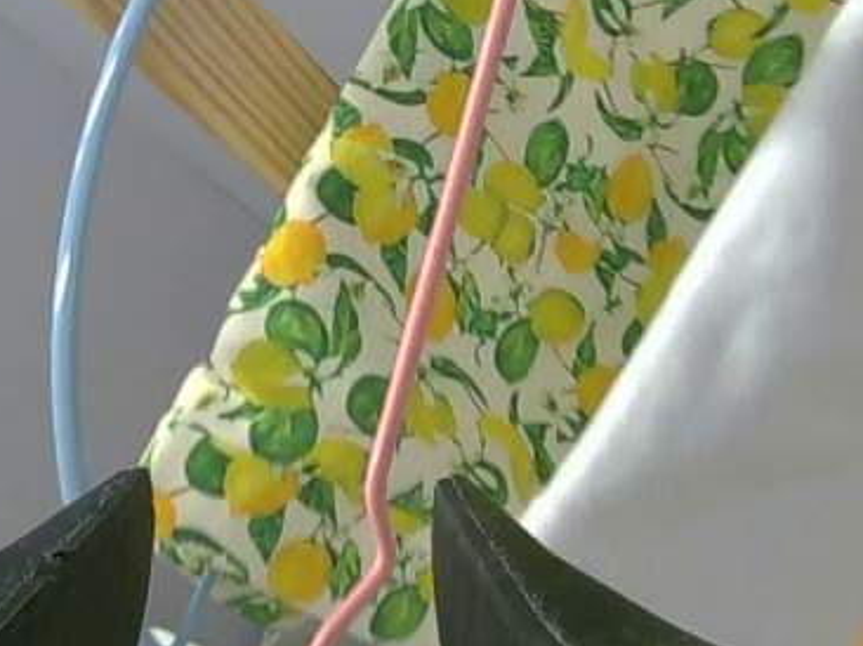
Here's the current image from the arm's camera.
(1) Which way to the lemon garment at (670, 22) from the tool tip, left or right?
1: right
2: left
Solution: 1: right
(2) Along the direction of approach, how far does the lemon garment at (670, 22) lie ahead of the tips?
1: 0.338 m
2: 0.229 m
Solution: 2: 0.229 m
